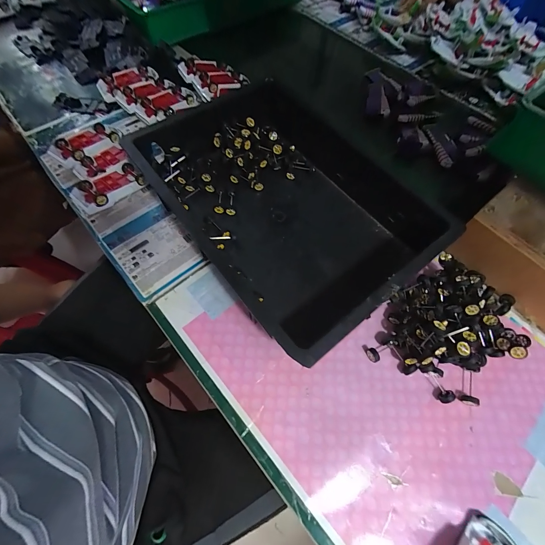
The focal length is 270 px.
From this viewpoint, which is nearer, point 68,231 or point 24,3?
point 24,3

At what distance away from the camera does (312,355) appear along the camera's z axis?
0.972 feet

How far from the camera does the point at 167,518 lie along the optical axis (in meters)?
0.36

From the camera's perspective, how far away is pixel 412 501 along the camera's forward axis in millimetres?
315

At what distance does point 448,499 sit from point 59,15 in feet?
4.00

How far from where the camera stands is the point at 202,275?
1.426ft

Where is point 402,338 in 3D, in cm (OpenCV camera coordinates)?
(18.3, 9.3, 38.5)

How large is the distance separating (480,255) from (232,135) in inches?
18.09

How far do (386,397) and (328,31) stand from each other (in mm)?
985

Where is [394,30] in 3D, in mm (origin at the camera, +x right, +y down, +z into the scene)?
(344, -684, 769)

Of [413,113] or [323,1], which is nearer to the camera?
[413,113]

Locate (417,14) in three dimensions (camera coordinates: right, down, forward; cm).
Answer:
(43.5, -77.4, 81.6)

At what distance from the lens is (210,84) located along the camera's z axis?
58.7cm

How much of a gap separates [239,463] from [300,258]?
0.34m

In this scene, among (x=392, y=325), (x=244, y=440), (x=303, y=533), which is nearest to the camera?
(x=244, y=440)

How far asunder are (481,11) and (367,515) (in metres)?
1.11

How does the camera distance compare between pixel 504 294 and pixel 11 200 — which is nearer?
pixel 504 294

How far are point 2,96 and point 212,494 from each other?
876 mm

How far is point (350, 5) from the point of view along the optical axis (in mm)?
821

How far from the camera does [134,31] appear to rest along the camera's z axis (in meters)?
0.64

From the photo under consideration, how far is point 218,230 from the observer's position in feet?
1.50

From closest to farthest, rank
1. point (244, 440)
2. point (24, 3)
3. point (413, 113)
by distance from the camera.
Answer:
1. point (244, 440)
2. point (413, 113)
3. point (24, 3)

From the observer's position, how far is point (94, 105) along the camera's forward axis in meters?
0.59
